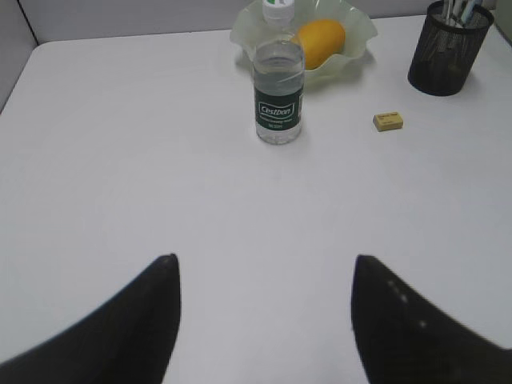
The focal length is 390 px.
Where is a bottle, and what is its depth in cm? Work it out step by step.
Location: (278, 62)
Endpoints: (253, 72), (304, 72)
Span in pixels = 304 - 253 = 51 px
Real span ~ 5.5 cm
Depth = focal length * real span / span in pixels = 390 * 5.5 / 51 = 42.1 cm
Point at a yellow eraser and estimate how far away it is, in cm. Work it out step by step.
Location: (386, 122)
Endpoints: (374, 123), (401, 119)
Span in pixels = sqrt((401 - 374)**2 + (123 - 119)**2) = 27 px
Real span ~ 3.4 cm
Depth = focal length * real span / span in pixels = 390 * 3.4 / 27 = 49.1 cm
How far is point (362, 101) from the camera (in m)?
0.545
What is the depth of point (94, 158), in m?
0.476
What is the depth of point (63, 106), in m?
0.548
